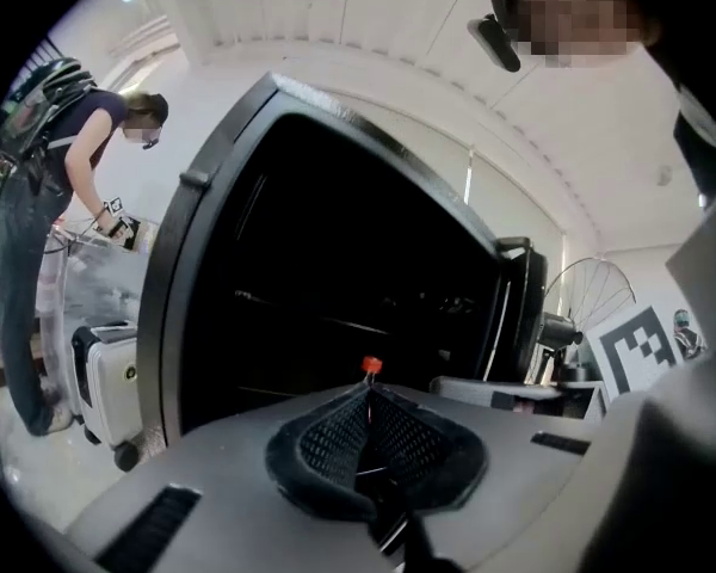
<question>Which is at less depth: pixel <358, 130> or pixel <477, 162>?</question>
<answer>Pixel <358, 130></answer>
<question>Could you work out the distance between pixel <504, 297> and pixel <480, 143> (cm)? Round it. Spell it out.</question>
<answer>One hundred eighty-six centimetres</answer>
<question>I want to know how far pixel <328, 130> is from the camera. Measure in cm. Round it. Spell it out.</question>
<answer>Thirteen centimetres</answer>
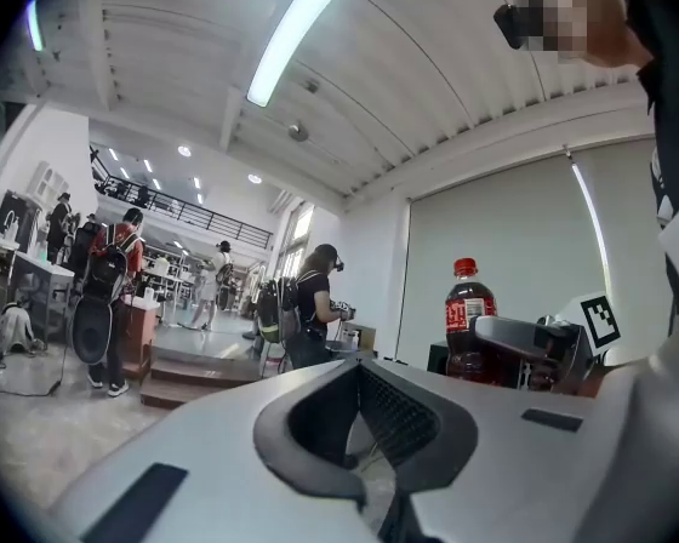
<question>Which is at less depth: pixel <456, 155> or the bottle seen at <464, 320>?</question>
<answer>The bottle seen at <464, 320></answer>
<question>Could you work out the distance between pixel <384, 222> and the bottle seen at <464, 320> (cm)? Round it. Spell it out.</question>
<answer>Two hundred seven centimetres</answer>
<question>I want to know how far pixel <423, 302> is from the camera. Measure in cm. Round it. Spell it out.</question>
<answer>One hundred sixty-four centimetres</answer>
